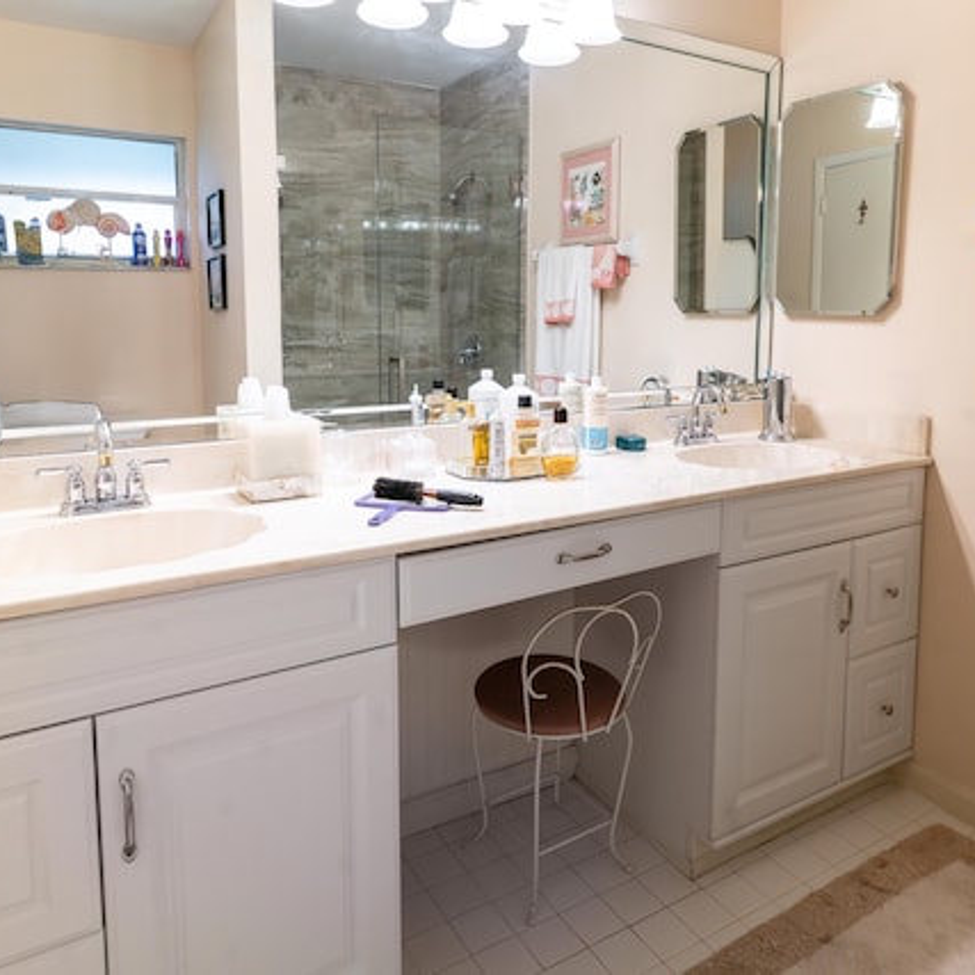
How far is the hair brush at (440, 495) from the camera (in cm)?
161.2
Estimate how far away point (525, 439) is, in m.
1.89
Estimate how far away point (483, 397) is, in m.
2.07
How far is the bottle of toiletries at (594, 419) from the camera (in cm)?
217.6
